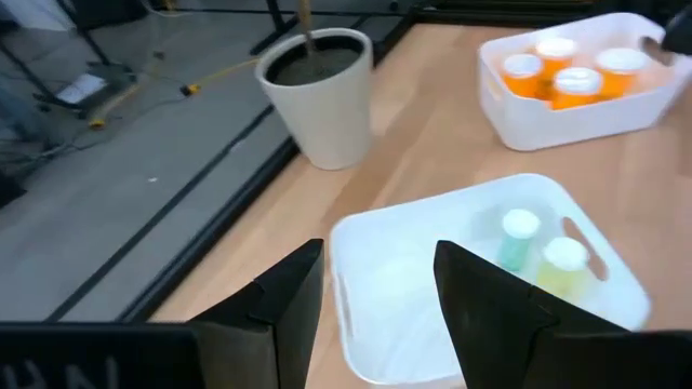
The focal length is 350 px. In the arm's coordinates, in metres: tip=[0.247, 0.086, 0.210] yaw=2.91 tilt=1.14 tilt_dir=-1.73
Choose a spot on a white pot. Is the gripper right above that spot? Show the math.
White pot: pixel (319, 97)
Going straight down, the gripper lands: below the picture
Offset right in the picture ≈ -0.058 m
Offset up in the picture ≈ 0.276 m
Picture right, in the arm's axes = (cos(yaw), sin(yaw)) = (cos(2.91), sin(2.91)) = (-0.973, 0.230)
Picture up, in the arm's axes = (-sin(yaw), cos(yaw)) = (-0.230, -0.973)
Move = offset right × picture right + offset up × picture up = -0.058 × (-0.973, 0.230) + 0.276 × (-0.230, -0.973) = (-0.007, -0.282) m
Goal = tip + move = (0.247, 0.086) + (-0.007, -0.282) = (0.240, -0.196) m
Distance to move = √((-0.007)² + (-0.282)²) = 0.282 m
Lined up (within 0.02 m)? 0.282 ≥ 0.02, so no
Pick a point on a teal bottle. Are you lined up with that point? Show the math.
Teal bottle: pixel (517, 238)
Going straight down, the gripper lands: below the picture
Offset right in the picture ≈ 0.105 m
Offset up in the picture ≈ 0.117 m
Picture right, in the arm's axes = (cos(yaw), sin(yaw)) = (cos(2.91), sin(2.91)) = (-0.973, 0.230)
Picture up, in the arm's axes = (-sin(yaw), cos(yaw)) = (-0.230, -0.973)
Move = offset right × picture right + offset up × picture up = 0.105 × (-0.973, 0.230) + 0.117 × (-0.230, -0.973) = (-0.129, -0.090) m
Goal = tip + move = (0.247, 0.086) + (-0.129, -0.090) = (0.118, -0.004) m
Distance to move = √((-0.129)² + (-0.090)²) = 0.157 m
Lined up (within 0.02 m)? 0.157 ≥ 0.02, so no
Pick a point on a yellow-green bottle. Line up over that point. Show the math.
Yellow-green bottle: pixel (563, 266)
Going straight down, the gripper lands: below the picture
Offset right in the picture ≈ 0.128 m
Offset up in the picture ≈ 0.085 m
Picture right, in the arm's axes = (cos(yaw), sin(yaw)) = (cos(2.91), sin(2.91)) = (-0.973, 0.230)
Picture up, in the arm's axes = (-sin(yaw), cos(yaw)) = (-0.230, -0.973)
Move = offset right × picture right + offset up × picture up = 0.128 × (-0.973, 0.230) + 0.085 × (-0.230, -0.973) = (-0.144, -0.053) m
Goal = tip + move = (0.247, 0.086) + (-0.144, -0.053) = (0.103, 0.033) m
Distance to move = √((-0.144)² + (-0.053)²) = 0.153 m
Lined up before the move (within 0.02 m)? 0.153 ≥ 0.02, so no
